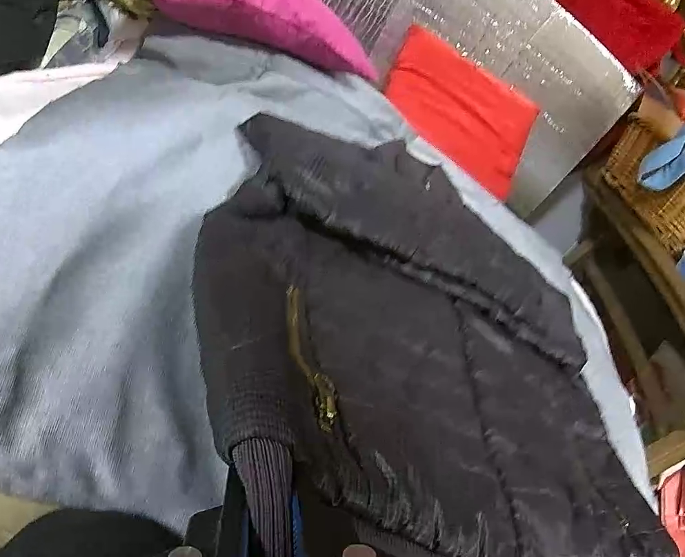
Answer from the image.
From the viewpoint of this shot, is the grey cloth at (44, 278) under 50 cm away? yes
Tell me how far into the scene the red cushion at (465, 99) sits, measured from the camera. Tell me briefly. Depth: 97.8 cm.
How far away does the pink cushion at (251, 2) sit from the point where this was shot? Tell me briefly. Depth: 49.8 cm.
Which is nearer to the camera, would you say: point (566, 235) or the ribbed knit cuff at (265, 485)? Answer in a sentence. The ribbed knit cuff at (265, 485) is closer.
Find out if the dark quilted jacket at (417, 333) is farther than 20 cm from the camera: yes
